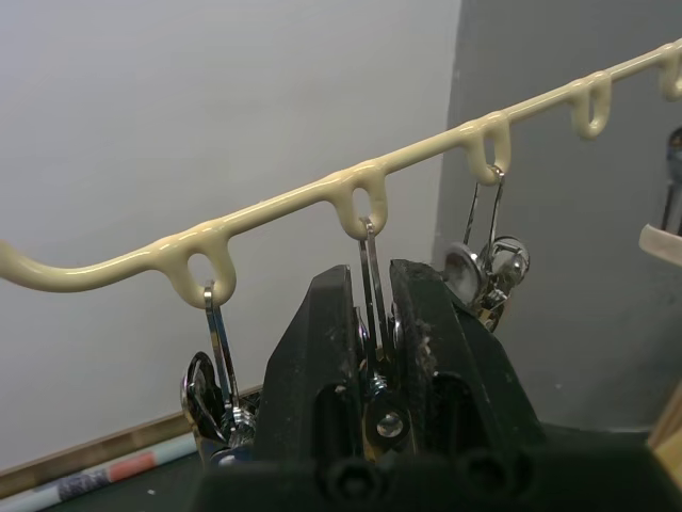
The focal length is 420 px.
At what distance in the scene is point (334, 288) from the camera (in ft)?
0.28

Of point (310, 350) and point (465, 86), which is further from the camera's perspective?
point (465, 86)

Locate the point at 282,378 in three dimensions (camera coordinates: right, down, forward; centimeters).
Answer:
(-1.0, 2.0, 6.7)

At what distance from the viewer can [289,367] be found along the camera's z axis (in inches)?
2.71

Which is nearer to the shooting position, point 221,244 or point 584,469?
point 584,469

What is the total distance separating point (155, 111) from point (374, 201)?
2.292 ft

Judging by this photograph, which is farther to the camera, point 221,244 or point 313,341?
point 221,244

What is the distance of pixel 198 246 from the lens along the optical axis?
102 millimetres

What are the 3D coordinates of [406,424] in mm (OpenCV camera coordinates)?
(12, 34, 85)

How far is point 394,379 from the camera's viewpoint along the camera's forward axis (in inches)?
3.55

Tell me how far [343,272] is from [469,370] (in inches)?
1.50

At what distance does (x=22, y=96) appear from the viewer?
1.979 feet

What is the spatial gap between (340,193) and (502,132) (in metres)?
0.06

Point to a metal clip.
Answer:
(369, 287)

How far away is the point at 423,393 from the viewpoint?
0.219 ft

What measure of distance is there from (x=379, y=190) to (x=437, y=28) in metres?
0.86

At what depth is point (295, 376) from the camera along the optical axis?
6.7 cm

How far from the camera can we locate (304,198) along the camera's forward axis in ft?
0.35
